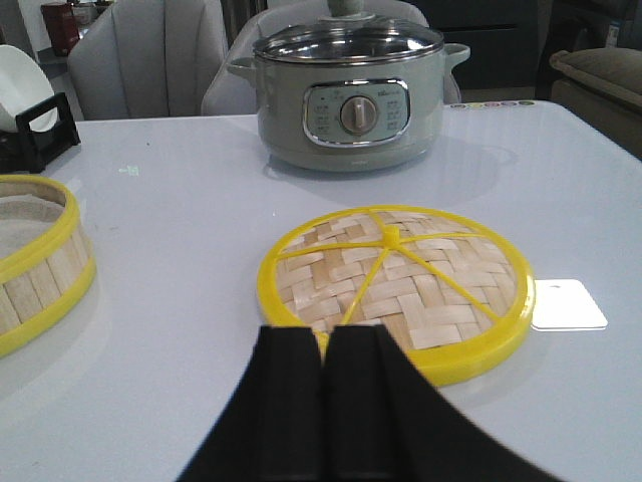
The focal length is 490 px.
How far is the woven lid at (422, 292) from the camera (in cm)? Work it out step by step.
Real size ≈ 21.3 cm
Endpoints: (274, 246), (528, 325)
Apparent size = √((528 − 274)² + (325 − 246)²) = 266 px
Depth = focal length × real size ÷ apparent size = 490 × 21.3 ÷ 266 = 39.2 cm
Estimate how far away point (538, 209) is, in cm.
51.7
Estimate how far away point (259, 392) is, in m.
0.09
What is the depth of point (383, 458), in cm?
7.5
